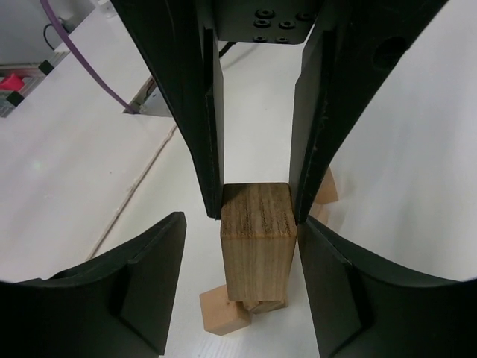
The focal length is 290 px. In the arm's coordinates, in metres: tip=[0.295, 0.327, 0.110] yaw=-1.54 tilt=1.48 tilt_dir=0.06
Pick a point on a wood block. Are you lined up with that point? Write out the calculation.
Wood block: at (224, 316)
Going straight down, the gripper lands at: (238, 225)
Error right in the picture: about -0.049 m
Error up in the picture: about -0.023 m
Picture right, in the arm's axes = (cos(yaw), sin(yaw)) = (cos(-1.54), sin(-1.54)) = (0.031, -1.000)
Picture up, in the arm's axes = (-sin(yaw), cos(yaw)) = (1.000, 0.031)
Move = error right * picture right + error up * picture up = -0.049 * (0.031, -1.000) + (-0.023) * (1.000, 0.031) = (-0.025, 0.048) m
Goal = tip + move = (0.295, 0.327) + (-0.025, 0.048) = (0.270, 0.375) m
Distance to move = sqrt((-0.025)^2 + 0.048^2) = 0.054 m
Lined up (within 0.02 m)? 0.054 >= 0.02, so no
